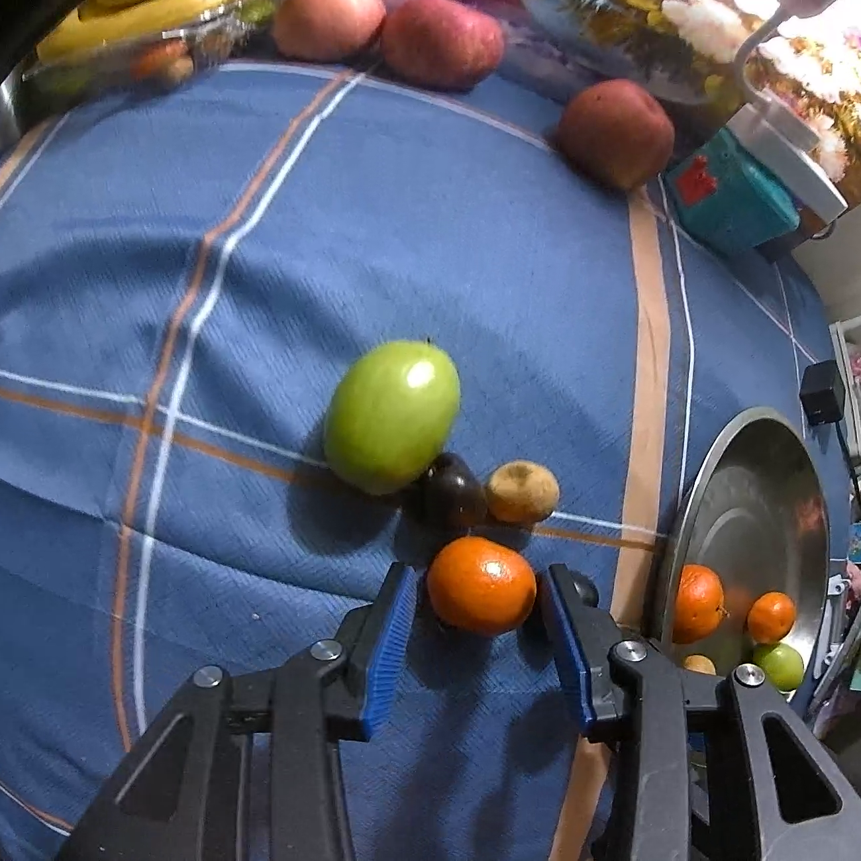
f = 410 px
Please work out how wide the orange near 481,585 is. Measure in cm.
4cm
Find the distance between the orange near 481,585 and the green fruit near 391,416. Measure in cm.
6cm
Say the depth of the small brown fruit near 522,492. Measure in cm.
14cm
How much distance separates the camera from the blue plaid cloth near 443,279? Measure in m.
0.16m
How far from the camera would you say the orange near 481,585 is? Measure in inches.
5in
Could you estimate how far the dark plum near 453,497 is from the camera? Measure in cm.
13cm
